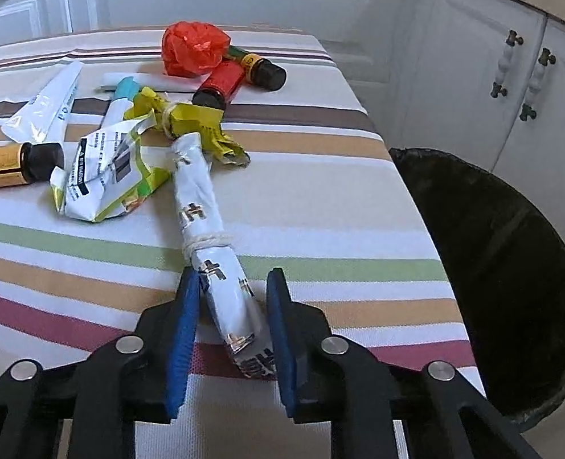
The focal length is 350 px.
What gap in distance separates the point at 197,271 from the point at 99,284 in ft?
0.141

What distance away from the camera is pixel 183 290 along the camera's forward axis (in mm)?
106

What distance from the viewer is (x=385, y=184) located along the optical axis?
7.41 inches

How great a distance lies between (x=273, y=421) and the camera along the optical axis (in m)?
0.099

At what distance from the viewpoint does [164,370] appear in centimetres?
7.3

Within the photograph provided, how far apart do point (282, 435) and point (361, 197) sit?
121 millimetres

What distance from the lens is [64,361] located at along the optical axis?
99 mm

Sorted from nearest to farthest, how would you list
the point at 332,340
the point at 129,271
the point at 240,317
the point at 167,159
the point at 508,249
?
the point at 332,340
the point at 240,317
the point at 129,271
the point at 167,159
the point at 508,249

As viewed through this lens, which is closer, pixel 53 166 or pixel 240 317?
pixel 240 317

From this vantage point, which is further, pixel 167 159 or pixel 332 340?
pixel 167 159

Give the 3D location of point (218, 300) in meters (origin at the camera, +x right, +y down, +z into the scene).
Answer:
(-0.021, 0.024, 0.114)

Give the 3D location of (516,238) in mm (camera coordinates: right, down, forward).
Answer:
(259, 17, 325)

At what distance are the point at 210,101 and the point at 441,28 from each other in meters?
0.652

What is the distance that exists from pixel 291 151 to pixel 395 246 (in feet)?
0.275

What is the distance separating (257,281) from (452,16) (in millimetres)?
709

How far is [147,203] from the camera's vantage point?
0.521 feet

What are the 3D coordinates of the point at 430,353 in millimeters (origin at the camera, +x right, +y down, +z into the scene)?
(57, 48, 120)

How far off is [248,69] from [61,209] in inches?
7.07

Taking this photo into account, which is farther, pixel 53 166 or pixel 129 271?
pixel 53 166

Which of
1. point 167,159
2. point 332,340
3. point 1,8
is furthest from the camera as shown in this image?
point 1,8

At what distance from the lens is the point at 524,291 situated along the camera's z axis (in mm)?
313

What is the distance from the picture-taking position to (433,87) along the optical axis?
679 millimetres

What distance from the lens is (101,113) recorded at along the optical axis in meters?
0.216
